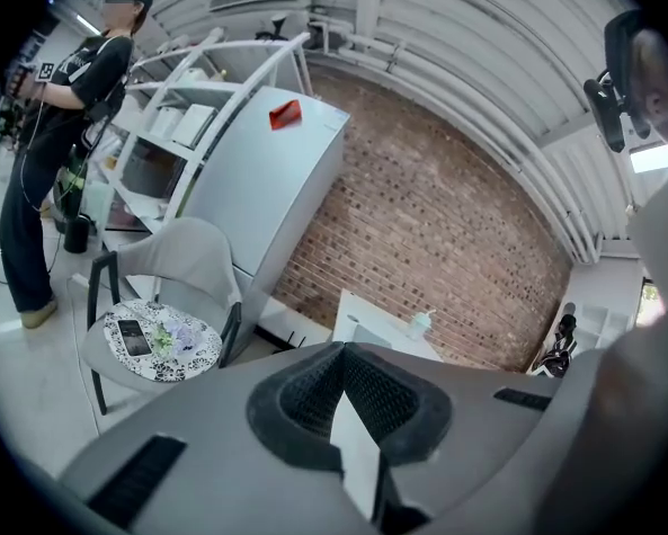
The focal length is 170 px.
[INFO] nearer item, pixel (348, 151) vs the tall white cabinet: The tall white cabinet.
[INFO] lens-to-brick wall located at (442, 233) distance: 124.4 centimetres.
